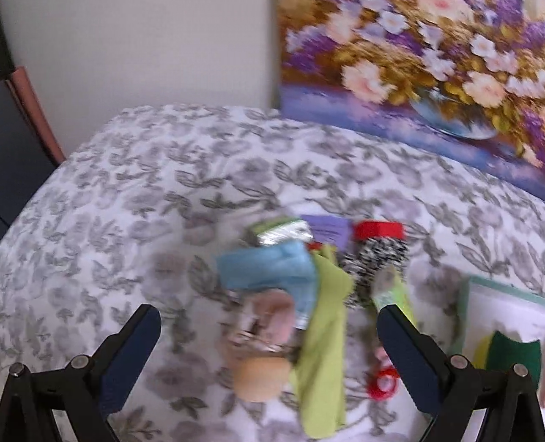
The distance from the camera to pixel (357, 23) is 12 in.
In camera coordinates, pixel (160, 47) has a depth of 19 in.
In this image, the depth of pixel (247, 324) is roughly 8 in.
Along the camera's viewing axis, pixel (173, 338) is 9 in out.
The distance from the camera to pixel (117, 147) comes out to 19 in.
Relative to the camera, pixel (428, 344) sits at a depth of 3 in.
Looking through the camera, pixel (332, 315) is about 8 in away.
